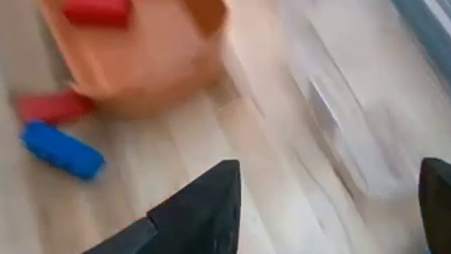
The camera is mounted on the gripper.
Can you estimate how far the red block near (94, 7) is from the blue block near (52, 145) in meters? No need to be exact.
0.14

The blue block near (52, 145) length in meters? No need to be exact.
0.07

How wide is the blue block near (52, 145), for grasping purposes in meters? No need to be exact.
0.03

